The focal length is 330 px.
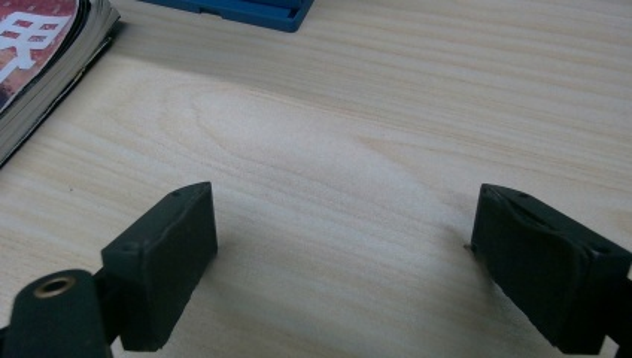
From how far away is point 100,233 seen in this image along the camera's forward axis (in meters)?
0.105

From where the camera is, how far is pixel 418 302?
3.76 inches

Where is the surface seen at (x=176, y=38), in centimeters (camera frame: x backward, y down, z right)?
(-15.1, -6.6, -6.5)

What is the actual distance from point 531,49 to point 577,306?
0.431 feet

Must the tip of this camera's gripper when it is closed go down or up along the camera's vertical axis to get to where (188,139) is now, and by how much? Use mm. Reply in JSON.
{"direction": "up", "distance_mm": 21}

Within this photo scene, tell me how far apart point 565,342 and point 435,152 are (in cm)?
7.1

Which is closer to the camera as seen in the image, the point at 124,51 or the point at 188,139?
the point at 188,139

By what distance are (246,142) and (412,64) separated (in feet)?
0.264

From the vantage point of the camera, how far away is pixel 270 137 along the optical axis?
123 mm

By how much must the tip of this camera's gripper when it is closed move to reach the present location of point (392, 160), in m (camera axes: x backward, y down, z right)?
(-0.007, -0.013, 0.020)

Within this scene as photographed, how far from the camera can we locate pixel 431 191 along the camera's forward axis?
113 millimetres

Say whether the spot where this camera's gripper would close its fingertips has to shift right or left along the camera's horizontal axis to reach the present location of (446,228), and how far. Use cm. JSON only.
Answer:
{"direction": "right", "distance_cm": 3.4}

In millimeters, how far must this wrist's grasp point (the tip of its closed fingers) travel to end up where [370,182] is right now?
12

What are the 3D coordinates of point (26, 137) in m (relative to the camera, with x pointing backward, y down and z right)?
(-0.121, -0.015, -0.109)

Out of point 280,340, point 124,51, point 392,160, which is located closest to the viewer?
point 280,340

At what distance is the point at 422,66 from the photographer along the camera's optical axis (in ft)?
0.467

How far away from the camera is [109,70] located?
0.460ft

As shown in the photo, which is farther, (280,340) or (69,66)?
(69,66)

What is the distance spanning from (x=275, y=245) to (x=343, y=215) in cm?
2.5

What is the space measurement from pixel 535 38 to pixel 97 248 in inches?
7.93

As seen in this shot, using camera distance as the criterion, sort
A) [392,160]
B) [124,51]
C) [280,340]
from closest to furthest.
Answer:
1. [280,340]
2. [392,160]
3. [124,51]

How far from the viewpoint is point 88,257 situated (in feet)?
0.333

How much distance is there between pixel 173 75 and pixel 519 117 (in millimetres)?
145

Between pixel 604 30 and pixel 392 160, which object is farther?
pixel 604 30

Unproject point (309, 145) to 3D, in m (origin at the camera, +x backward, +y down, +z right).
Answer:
(-0.122, -0.012, -0.002)

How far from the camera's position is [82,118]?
128mm

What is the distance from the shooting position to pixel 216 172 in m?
0.116
